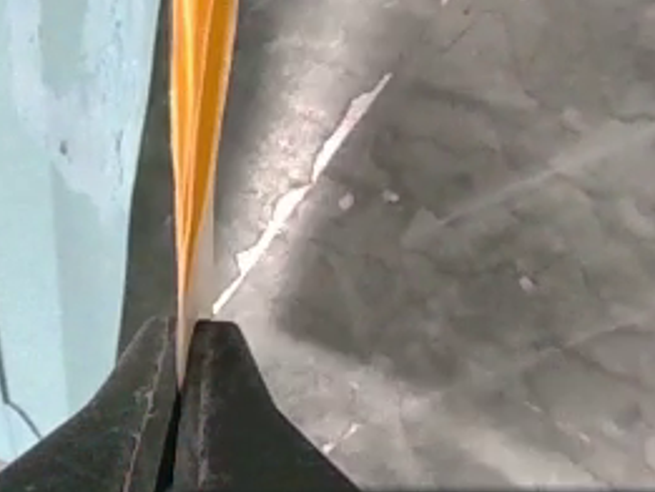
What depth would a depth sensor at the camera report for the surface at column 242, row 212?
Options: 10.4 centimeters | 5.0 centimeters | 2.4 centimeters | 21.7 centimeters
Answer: 21.7 centimeters
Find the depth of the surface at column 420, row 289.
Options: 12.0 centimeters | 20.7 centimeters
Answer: 20.7 centimeters
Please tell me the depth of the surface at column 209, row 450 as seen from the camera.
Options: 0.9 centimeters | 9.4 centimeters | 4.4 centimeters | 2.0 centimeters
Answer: 9.4 centimeters
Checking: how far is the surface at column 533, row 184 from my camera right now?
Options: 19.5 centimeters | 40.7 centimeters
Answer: 19.5 centimeters
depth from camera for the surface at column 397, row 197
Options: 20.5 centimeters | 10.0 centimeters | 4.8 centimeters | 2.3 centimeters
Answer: 20.5 centimeters
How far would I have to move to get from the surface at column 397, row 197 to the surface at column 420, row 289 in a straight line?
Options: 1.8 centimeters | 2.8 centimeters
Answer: 1.8 centimeters
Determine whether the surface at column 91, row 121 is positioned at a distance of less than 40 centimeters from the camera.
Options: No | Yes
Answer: Yes
